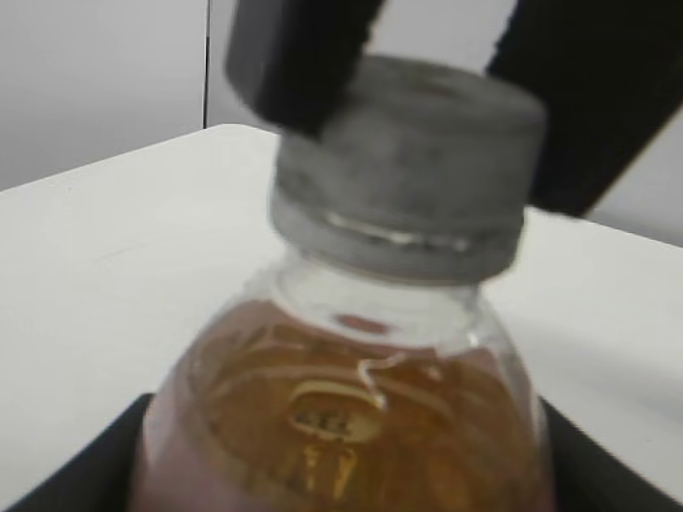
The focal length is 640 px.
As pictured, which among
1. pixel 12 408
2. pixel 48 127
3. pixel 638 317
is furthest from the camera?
pixel 48 127

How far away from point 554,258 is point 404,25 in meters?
0.29

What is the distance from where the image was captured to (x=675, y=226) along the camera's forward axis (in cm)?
62.4

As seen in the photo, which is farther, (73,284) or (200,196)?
(200,196)

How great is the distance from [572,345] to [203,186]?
1.134ft

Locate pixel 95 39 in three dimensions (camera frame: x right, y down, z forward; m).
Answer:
(-0.258, -0.227, 0.669)

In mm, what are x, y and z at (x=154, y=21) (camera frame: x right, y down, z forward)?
(-213, -267, 725)

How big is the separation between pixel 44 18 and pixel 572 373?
563mm

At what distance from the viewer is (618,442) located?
351 millimetres

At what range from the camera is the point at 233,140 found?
28.32 inches

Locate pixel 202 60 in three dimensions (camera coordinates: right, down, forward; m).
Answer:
(-0.177, -0.249, 0.813)

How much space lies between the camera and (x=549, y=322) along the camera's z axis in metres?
0.45

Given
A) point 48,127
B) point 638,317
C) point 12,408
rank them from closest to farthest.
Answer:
point 12,408
point 638,317
point 48,127

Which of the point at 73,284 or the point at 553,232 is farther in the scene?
the point at 553,232

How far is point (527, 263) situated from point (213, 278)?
25.6 cm

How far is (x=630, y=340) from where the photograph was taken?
44.6 cm

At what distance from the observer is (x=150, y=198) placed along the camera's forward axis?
54.8 cm

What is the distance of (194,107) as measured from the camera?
83.2 cm

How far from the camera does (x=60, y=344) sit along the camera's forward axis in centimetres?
35.4

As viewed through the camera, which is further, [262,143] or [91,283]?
[262,143]

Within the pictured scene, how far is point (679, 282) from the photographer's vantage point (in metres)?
0.54

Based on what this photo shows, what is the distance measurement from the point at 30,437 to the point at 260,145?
0.48 metres

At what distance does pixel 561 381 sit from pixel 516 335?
0.05 meters
